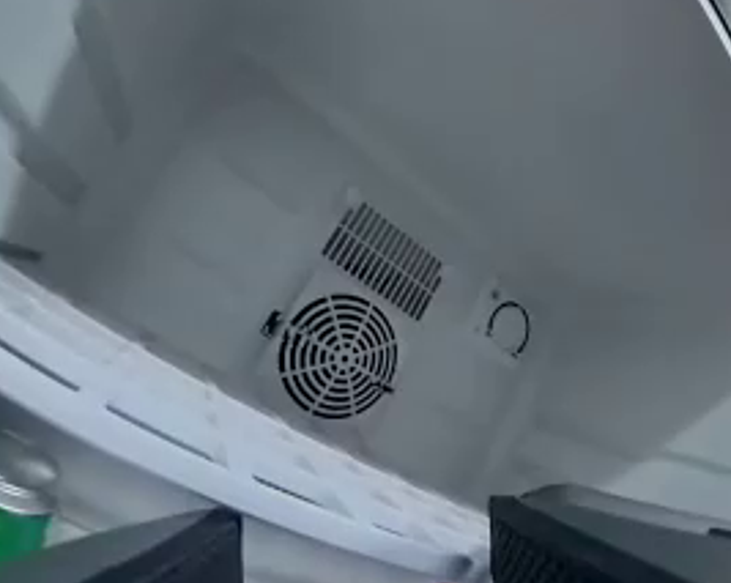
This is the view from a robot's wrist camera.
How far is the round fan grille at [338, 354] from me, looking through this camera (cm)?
24.8 cm.
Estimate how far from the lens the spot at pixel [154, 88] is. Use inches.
6.9 in.
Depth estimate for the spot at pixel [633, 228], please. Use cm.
20.4 cm.
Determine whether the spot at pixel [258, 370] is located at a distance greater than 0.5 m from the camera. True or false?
False.
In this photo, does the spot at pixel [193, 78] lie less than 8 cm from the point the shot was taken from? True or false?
False.
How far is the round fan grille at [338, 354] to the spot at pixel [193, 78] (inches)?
7.3 in.
